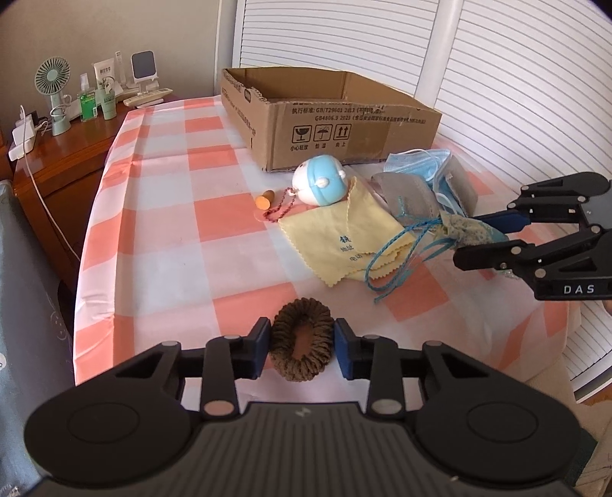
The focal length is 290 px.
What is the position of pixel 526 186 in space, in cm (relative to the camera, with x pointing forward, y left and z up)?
(18.1, -19.0, 6.0)

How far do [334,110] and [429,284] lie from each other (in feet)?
0.620

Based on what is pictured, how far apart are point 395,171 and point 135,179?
0.936 ft

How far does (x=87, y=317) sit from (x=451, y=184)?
13.89 inches

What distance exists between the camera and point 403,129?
31.5 centimetres

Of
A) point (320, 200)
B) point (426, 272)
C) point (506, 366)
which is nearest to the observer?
point (506, 366)

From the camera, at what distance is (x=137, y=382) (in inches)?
2.47

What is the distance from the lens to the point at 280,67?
0.419 meters

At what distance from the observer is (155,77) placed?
0.560 m

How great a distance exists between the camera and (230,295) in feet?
0.605

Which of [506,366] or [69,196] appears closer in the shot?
[506,366]

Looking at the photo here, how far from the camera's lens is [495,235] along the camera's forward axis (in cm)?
16.9

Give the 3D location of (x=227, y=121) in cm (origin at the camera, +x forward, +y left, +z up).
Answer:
(38.5, 11.4, 20.4)

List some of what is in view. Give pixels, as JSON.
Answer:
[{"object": "hair tie", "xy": [301, 338]}]

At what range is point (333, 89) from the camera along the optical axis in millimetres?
487

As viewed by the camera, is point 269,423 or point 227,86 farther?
point 227,86

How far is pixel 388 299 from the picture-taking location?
0.195 m

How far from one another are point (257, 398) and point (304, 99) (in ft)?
1.639
